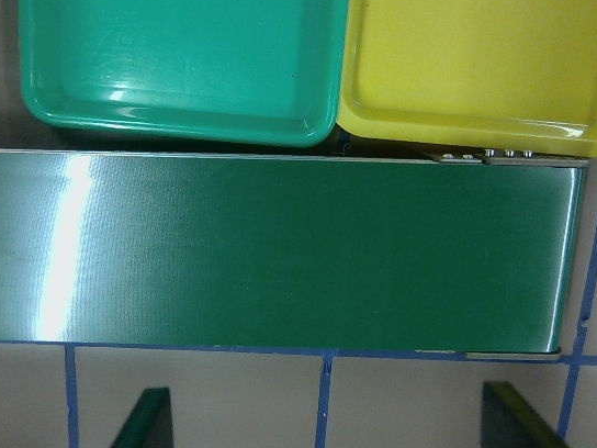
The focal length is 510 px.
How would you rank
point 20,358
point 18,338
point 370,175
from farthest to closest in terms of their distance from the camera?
point 20,358, point 18,338, point 370,175

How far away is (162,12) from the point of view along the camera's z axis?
404 millimetres

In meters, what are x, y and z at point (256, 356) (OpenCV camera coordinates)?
(-0.040, 0.126, 0.487)

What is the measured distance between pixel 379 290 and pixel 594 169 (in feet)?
0.748

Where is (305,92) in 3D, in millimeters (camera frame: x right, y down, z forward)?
(6, -109, 420)

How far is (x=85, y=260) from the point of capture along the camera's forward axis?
0.388 meters

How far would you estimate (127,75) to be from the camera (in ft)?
1.364

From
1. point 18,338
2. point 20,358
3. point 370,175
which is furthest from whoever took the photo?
point 20,358

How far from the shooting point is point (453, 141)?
411 mm

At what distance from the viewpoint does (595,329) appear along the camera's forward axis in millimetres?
489

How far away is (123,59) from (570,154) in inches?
14.81

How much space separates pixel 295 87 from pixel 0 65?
0.246 m

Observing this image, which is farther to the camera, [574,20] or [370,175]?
[574,20]

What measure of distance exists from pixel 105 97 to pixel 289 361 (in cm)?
29.1

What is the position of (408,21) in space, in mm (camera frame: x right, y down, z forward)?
(90, -166, 413)

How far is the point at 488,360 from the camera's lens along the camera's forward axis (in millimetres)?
494

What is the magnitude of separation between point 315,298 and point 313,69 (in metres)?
0.186

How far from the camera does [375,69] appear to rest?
16.61 inches

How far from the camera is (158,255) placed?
38.8 centimetres

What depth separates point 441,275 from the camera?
1.300 ft

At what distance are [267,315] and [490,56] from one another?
0.282 m

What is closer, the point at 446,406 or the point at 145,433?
the point at 145,433

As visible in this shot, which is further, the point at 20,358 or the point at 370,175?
the point at 20,358
